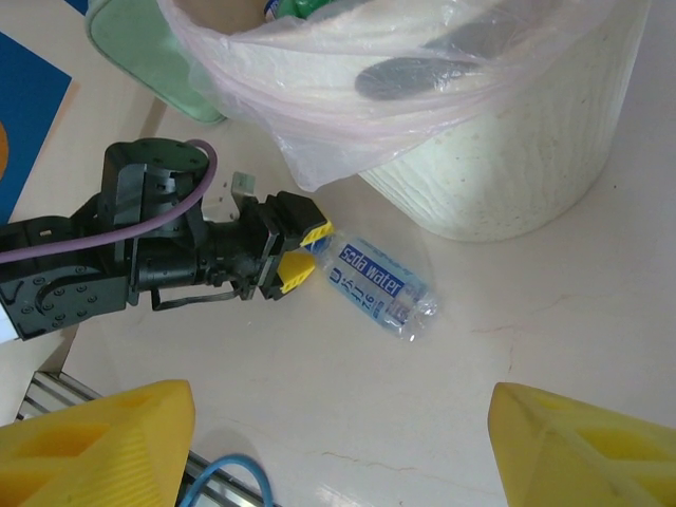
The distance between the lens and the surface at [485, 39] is 6.0 inches.
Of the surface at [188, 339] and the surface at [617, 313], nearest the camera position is the surface at [617, 313].
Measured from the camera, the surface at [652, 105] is 14.2 inches away.
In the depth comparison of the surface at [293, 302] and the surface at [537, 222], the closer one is the surface at [537, 222].
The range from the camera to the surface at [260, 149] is 23.5 inches.
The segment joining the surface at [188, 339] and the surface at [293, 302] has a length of 6.7 inches.
